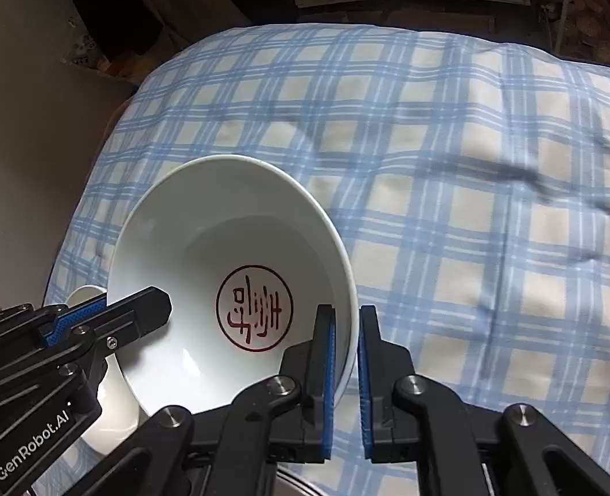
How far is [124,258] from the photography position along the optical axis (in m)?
0.147

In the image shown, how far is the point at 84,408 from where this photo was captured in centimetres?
9.0

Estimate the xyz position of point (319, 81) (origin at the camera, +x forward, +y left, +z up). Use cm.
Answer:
(30.0, -1.1, 15.3)

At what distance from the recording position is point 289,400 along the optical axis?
0.078m

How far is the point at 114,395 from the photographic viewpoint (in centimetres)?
28.3

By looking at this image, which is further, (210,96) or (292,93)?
(210,96)

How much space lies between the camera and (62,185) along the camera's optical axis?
992mm

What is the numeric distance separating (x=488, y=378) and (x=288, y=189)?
167 millimetres

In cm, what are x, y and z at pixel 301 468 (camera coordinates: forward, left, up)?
(21.6, 0.6, -15.6)

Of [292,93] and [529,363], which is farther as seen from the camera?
[292,93]

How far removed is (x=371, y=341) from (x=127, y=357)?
112mm

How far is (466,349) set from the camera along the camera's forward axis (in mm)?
196

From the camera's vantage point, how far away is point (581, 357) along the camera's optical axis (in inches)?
6.38

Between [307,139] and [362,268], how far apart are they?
0.127 meters

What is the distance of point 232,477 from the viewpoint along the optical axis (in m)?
0.052

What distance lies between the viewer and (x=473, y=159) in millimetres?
221

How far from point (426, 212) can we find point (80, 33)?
1.121 metres

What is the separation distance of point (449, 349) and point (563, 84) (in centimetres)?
23.3

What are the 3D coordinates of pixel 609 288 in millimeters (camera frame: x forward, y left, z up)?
(164, -193, -30)

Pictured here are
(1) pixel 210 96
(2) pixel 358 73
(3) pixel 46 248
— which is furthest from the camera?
(3) pixel 46 248

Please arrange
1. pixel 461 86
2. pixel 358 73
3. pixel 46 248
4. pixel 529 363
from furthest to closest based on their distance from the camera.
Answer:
1. pixel 46 248
2. pixel 358 73
3. pixel 461 86
4. pixel 529 363

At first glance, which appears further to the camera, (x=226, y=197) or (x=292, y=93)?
(x=292, y=93)

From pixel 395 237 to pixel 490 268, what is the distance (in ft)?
0.216
